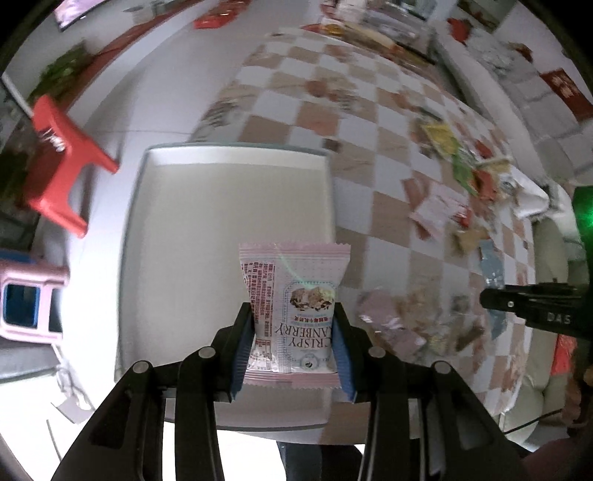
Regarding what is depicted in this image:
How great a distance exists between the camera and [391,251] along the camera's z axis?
26.7 cm

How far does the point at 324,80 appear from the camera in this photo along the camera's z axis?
32.7 centimetres

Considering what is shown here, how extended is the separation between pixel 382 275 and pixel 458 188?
0.802 feet

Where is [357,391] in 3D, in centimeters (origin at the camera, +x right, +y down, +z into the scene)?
(2.1, 4.5, 6.2)

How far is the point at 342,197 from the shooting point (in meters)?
0.274

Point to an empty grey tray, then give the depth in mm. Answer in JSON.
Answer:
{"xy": [230, 207], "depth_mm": 239}

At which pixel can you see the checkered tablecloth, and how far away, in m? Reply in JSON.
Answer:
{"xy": [333, 122], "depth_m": 0.302}

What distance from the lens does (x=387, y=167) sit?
298mm

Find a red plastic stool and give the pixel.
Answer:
(59, 162)

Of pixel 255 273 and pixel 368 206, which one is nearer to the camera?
pixel 255 273

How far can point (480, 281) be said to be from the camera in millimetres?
284

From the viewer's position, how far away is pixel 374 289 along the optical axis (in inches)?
9.97

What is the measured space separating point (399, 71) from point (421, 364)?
0.634 m

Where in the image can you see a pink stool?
(26, 296)

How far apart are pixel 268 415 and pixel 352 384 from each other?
0.188 metres

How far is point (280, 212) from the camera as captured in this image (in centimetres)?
24.7

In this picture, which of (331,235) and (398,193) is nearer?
(331,235)

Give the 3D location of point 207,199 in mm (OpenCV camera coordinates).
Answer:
(-93, -59, 237)

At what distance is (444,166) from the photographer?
32.4 cm

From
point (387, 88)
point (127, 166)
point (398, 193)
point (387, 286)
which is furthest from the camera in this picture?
point (127, 166)

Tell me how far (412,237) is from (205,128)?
1.047 feet
